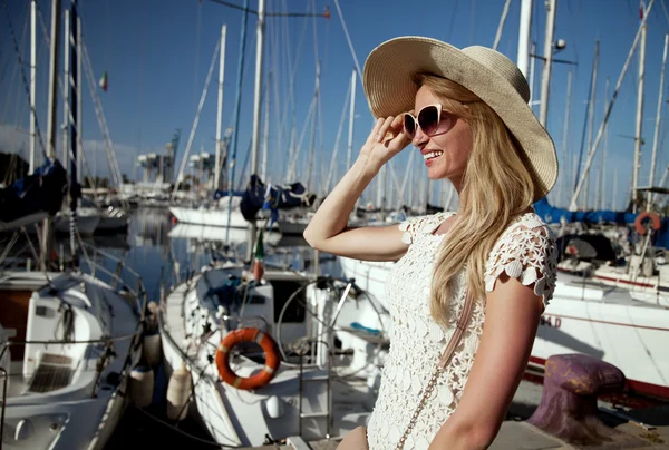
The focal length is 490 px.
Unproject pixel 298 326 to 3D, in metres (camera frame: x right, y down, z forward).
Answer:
(-0.63, 1.79, 8.54)

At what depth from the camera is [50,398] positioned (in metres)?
5.30

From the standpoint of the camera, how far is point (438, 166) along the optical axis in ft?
4.33

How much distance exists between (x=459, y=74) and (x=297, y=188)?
35.9 feet

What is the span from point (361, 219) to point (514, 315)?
3985cm

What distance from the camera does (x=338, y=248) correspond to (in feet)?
5.67

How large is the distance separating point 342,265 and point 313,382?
11.8m

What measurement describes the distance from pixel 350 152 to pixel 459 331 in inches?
1289

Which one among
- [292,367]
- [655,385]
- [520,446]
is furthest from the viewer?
[655,385]

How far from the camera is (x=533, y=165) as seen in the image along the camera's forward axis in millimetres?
1306

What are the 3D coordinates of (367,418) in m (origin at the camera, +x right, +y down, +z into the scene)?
(0.40, 2.38, 6.00)

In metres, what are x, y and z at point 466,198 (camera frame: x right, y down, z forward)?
(0.35, -0.07, 1.28)

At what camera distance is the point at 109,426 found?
5738 millimetres

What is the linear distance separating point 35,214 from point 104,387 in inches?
165

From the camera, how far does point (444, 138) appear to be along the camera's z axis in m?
1.29

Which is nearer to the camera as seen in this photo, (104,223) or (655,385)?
(655,385)

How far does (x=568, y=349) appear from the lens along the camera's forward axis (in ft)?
31.7

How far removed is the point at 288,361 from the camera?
661cm

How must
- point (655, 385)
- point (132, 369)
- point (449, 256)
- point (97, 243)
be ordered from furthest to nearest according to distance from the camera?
1. point (97, 243)
2. point (655, 385)
3. point (132, 369)
4. point (449, 256)

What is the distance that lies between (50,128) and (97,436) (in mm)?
6635

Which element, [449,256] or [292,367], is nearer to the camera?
[449,256]

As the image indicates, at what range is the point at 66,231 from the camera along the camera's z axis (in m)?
35.5

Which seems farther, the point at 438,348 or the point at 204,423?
the point at 204,423
